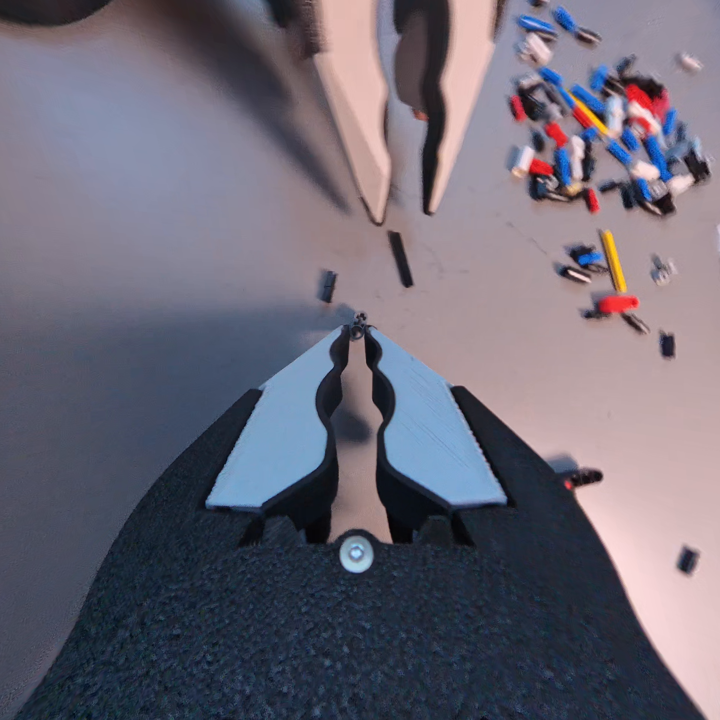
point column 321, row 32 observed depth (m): 0.10
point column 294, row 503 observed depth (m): 0.07
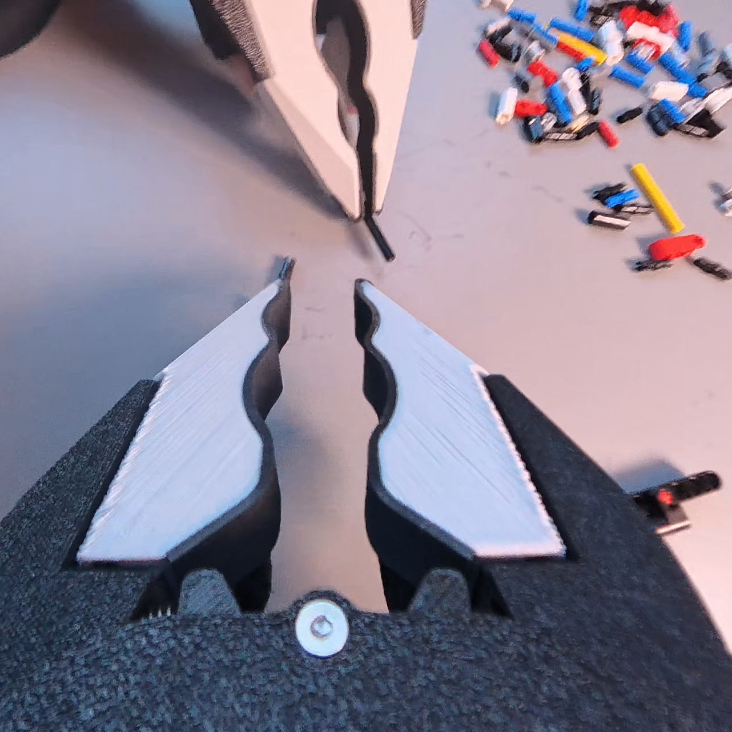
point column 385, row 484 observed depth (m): 0.08
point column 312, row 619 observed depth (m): 0.06
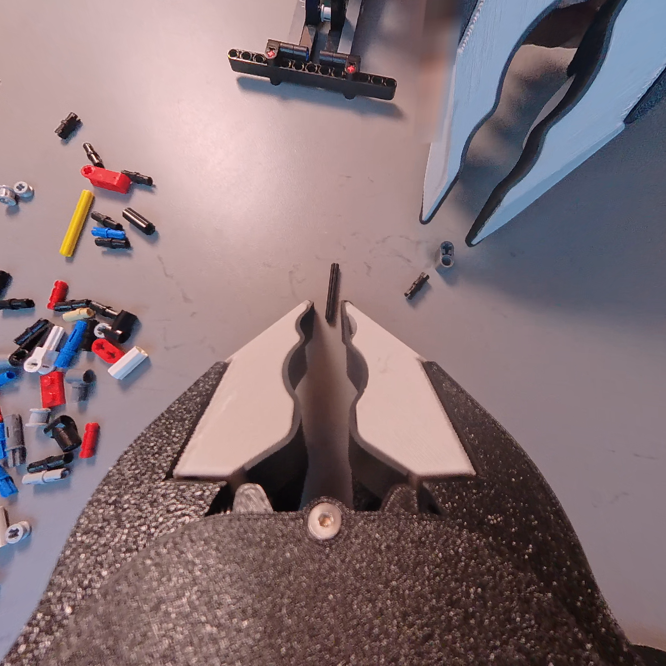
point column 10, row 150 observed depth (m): 0.17
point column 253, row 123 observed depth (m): 0.18
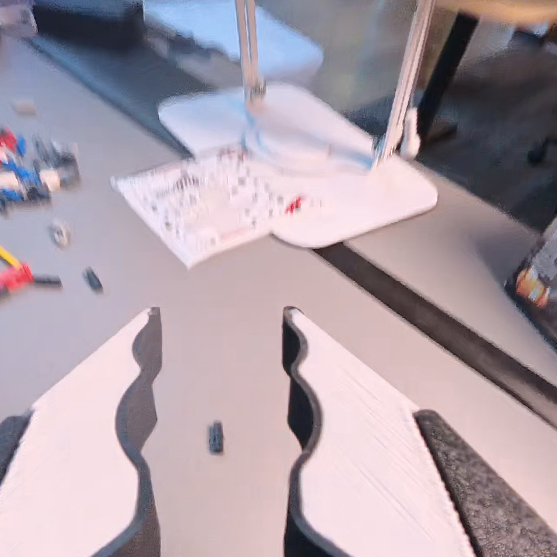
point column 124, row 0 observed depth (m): 0.56
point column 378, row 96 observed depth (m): 2.41
